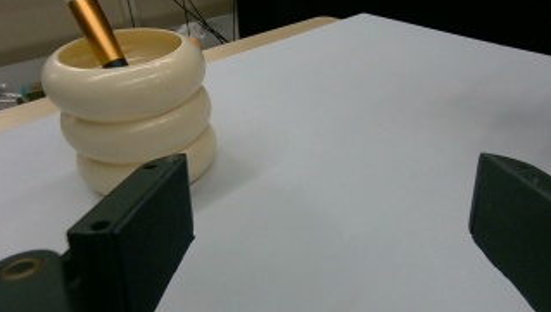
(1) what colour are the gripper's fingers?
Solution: black or very dark grey
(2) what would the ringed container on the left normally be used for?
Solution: holding pens or similar small items
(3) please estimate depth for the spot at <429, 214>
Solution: The camera sees the spot at <429, 214> at a depth of 25.9 cm.
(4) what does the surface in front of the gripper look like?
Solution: it's a plain, flat white surface, like a sheet laid over a table.
